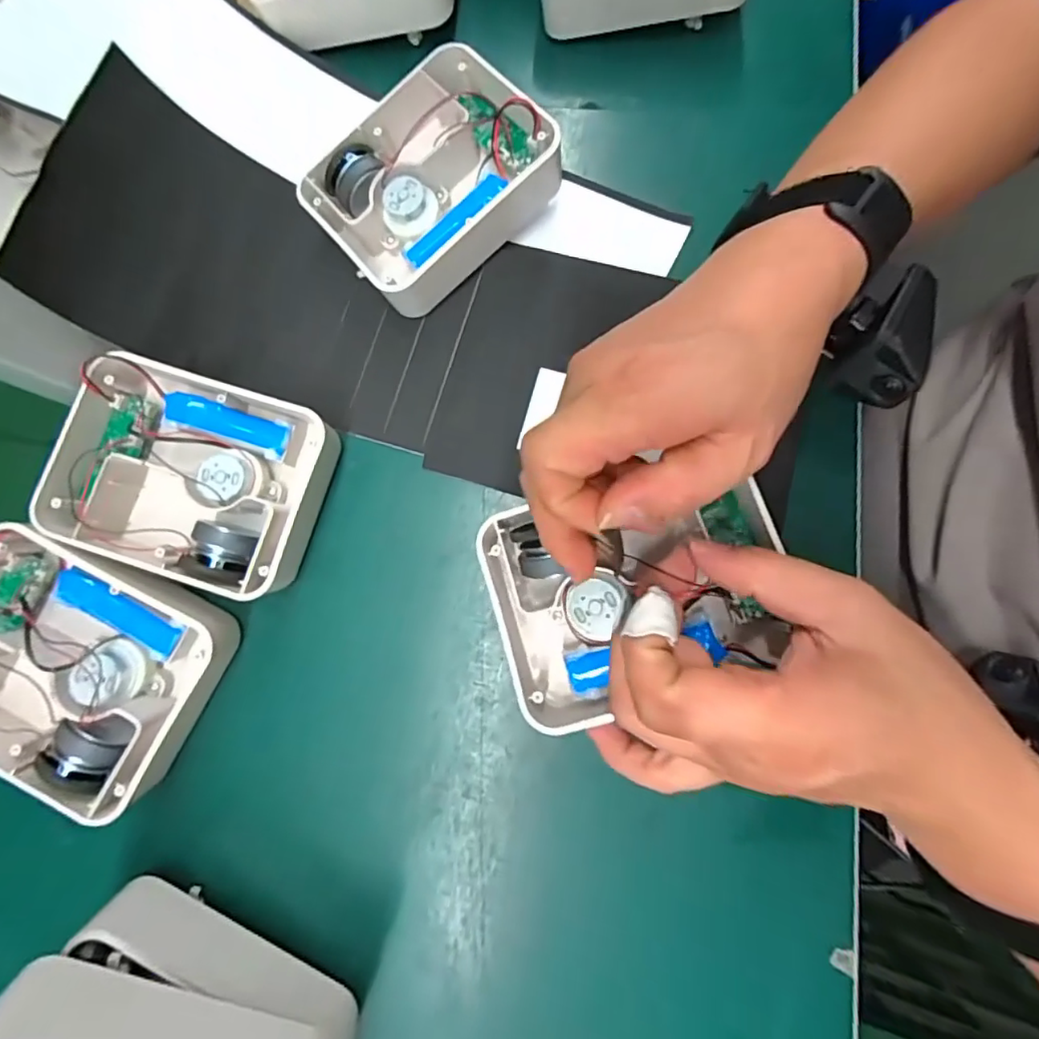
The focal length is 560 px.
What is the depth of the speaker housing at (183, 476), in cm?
30.1
